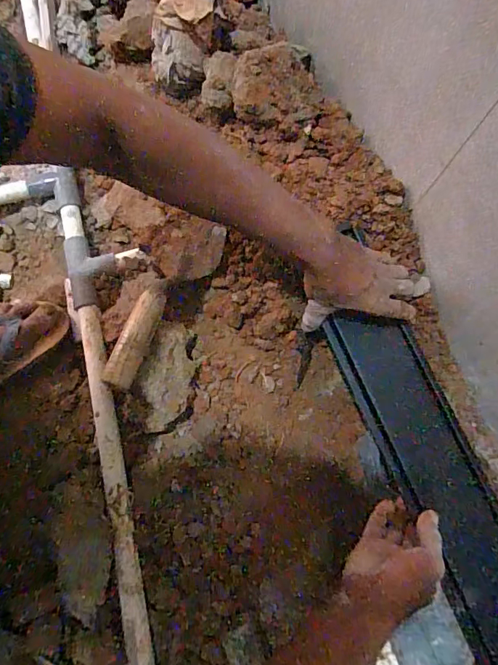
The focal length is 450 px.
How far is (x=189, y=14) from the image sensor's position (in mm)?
523

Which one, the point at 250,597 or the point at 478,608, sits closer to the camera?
the point at 250,597

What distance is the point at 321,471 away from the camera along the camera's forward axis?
1.849ft

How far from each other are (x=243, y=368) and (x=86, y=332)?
203 millimetres

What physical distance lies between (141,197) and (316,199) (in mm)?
238

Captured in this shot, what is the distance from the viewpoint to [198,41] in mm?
551

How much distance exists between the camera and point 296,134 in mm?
579

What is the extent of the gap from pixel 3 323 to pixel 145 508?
29.7 centimetres

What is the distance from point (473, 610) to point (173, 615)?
36.8 cm

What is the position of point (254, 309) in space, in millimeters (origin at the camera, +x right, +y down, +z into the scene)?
(6, -31, 564)

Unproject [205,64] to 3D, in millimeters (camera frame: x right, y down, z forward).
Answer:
(-59, -367, 576)

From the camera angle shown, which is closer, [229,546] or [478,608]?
[229,546]

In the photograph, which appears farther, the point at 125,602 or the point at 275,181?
the point at 275,181

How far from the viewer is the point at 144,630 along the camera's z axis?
0.503 meters

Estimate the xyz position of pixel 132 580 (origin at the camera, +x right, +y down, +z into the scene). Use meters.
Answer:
(-0.127, 0.264, 0.512)

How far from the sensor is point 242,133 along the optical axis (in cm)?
58.5

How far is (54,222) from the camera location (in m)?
0.644

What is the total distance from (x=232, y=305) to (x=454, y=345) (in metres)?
0.289

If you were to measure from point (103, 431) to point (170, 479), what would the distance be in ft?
0.319

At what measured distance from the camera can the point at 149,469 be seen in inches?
21.35

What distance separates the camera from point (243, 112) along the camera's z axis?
0.576 metres
